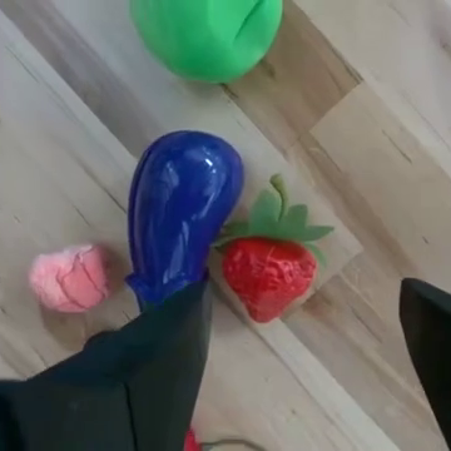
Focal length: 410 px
Sweeping the strawberry at pixel 271,254 closer to the glossy blue-purple toy eggplant: fingers go on which side of the strawberry at pixel 271,254, right or left, in the camera view?
=> right
Sliding the glossy blue-purple toy eggplant away from the strawberry at pixel 271,254? Push it right or left, as the camera sees it?
=> left
When a scanner sweeps this picture from top to bottom, does it reach the glossy blue-purple toy eggplant later than the green toy pepper at pixel 209,36?
=> yes
Pushing a blind up over this picture from the bottom, which disappears first: the glossy blue-purple toy eggplant or the strawberry at pixel 271,254?
=> the strawberry
